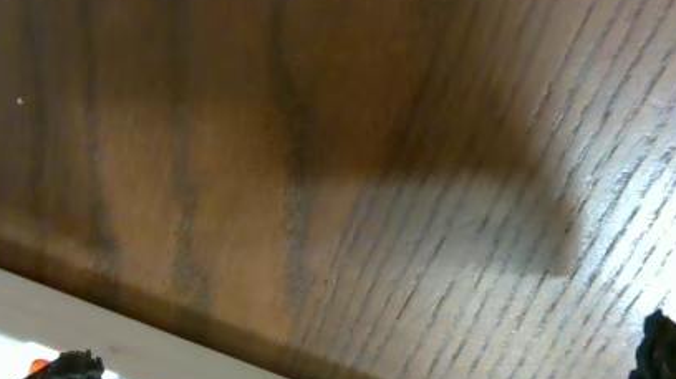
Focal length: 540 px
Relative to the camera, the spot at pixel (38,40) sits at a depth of 10.2 cm.
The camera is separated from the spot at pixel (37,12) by 10.0 cm.
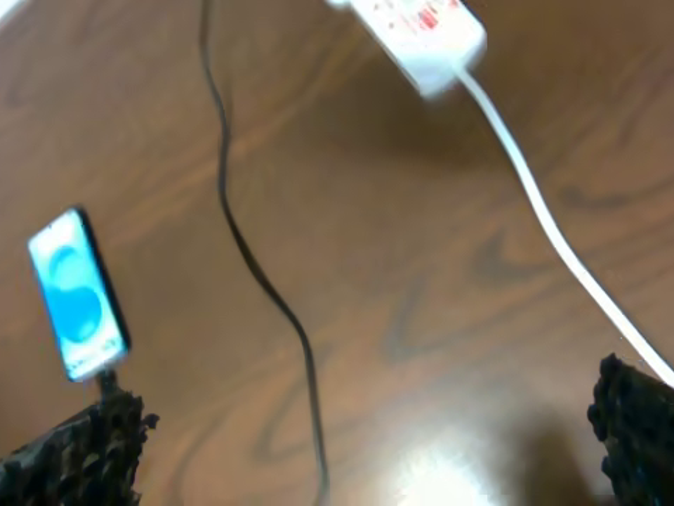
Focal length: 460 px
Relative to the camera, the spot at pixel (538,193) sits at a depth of 32.6 cm.
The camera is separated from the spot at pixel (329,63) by 39.4 cm.
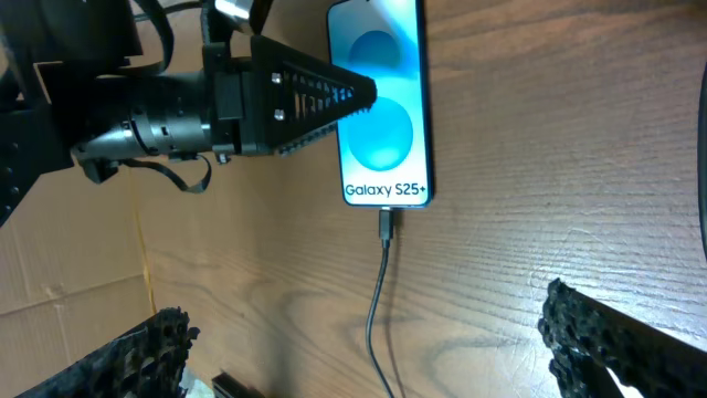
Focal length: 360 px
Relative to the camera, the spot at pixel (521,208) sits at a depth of 21.9 cm.
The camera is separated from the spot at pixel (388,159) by 27.5 cm.
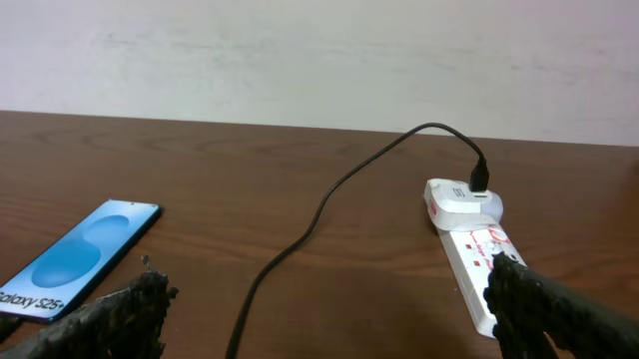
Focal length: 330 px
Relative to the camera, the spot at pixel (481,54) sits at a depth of 51.9 cm.
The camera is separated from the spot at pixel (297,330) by 26.1 cm.
